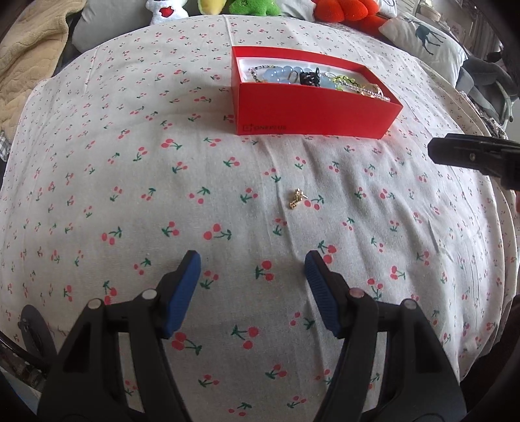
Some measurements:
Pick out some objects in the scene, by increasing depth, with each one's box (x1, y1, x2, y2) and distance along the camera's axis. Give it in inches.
small gold earring: [289, 188, 308, 209], 5.8 in
red cardboard box: [232, 46, 403, 139], 6.0 in
black hair tie: [300, 68, 320, 87], 6.4 in

